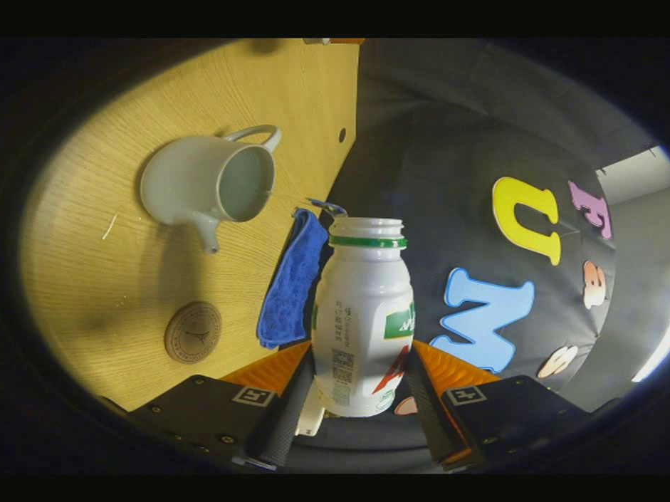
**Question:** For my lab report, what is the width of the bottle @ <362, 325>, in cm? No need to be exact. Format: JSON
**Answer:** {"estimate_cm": 5}

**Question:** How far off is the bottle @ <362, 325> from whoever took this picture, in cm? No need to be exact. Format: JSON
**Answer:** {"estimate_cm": 10}

